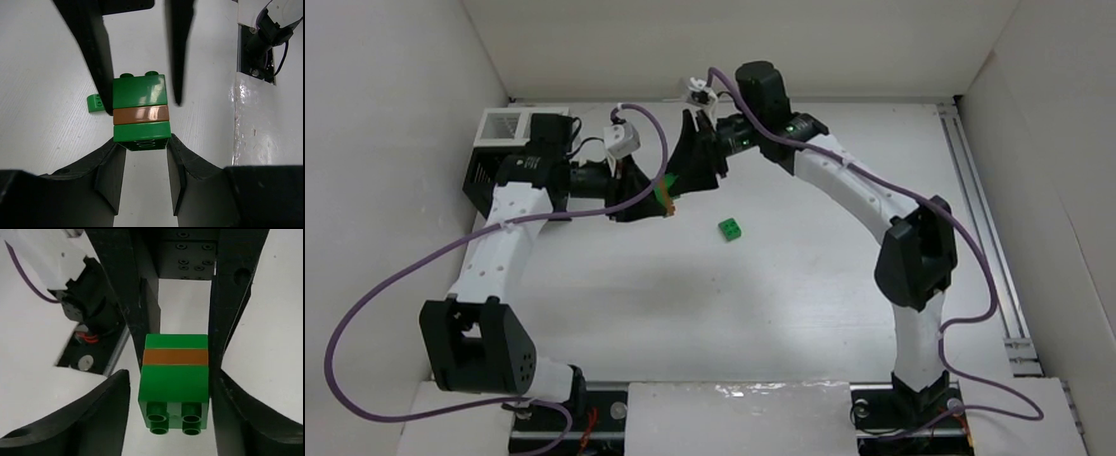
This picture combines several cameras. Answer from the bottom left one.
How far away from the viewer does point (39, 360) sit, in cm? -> around 60.2 centimetres
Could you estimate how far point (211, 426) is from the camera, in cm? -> around 40.7 centimetres
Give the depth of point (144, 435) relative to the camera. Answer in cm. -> around 43.9 centimetres
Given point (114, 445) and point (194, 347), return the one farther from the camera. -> point (194, 347)
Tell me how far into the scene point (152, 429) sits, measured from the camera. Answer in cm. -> around 15.2 centimetres
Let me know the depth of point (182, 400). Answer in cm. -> around 13.5 centimetres
